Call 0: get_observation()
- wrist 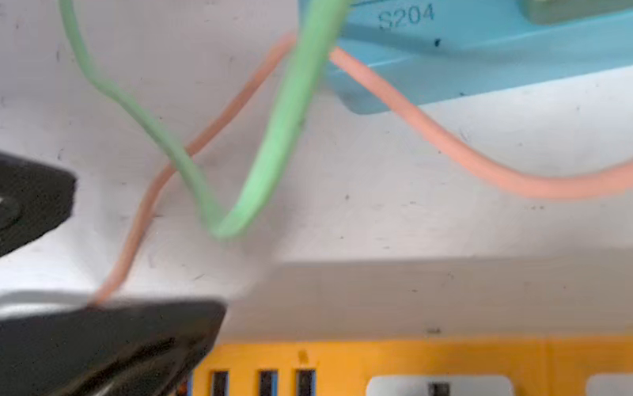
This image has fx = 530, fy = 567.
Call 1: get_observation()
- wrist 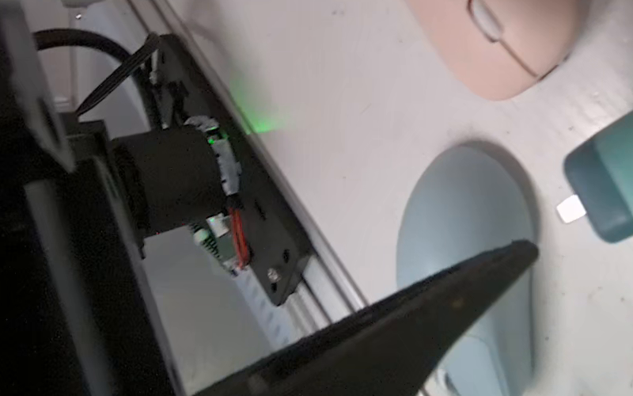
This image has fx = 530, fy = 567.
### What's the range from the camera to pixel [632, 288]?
6.3 inches

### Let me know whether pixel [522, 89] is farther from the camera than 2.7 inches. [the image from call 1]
yes

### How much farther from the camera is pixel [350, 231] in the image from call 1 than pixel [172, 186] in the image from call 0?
4.3 inches

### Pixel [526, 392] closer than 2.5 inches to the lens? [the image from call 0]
no

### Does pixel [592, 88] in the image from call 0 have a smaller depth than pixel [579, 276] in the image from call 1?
yes

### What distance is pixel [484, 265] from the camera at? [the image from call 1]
3.8 inches

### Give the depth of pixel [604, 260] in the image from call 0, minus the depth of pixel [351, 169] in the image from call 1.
-5.7 inches

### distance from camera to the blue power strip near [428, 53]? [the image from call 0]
5.2 inches

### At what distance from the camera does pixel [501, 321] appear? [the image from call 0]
5.6 inches

